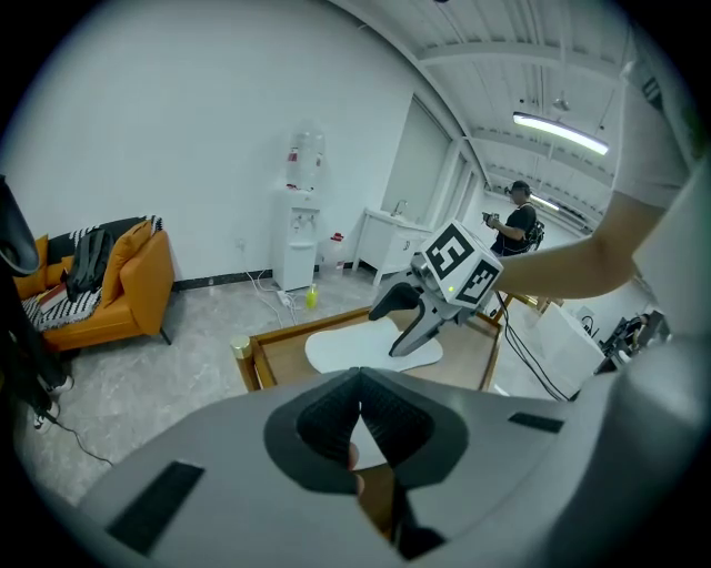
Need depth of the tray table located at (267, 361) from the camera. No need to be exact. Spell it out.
twenty-one centimetres

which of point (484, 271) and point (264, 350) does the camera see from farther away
point (264, 350)

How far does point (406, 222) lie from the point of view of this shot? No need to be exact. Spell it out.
one hundred sixty-eight centimetres

